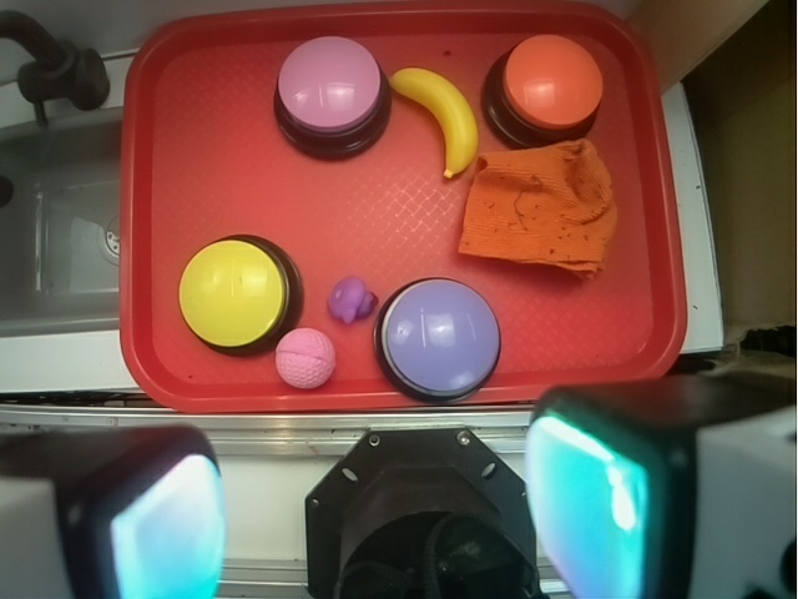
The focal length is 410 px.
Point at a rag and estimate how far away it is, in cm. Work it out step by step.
Position in the image: (544, 206)
Edges: (532, 263), (552, 145)
Span in the image = sqrt((552 - 532)^2 + (263 - 145)^2) = 120 px
Physical span ≈ 8.5 cm
Distance from the camera = focal length * physical span / span in the image = 410 * 8.5 / 120 = 29.0 cm
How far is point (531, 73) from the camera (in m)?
0.28
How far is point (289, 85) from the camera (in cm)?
28.9
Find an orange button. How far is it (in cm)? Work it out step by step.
Position in the image: (549, 81)
Edges: (516, 47), (587, 117)
Span in the image = sqrt((587 - 516)^2 + (117 - 47)^2) = 100 px
Physical span ≈ 7.2 cm
Distance from the camera = focal length * physical span / span in the image = 410 * 7.2 / 100 = 29.5 cm
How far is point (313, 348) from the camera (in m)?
0.28
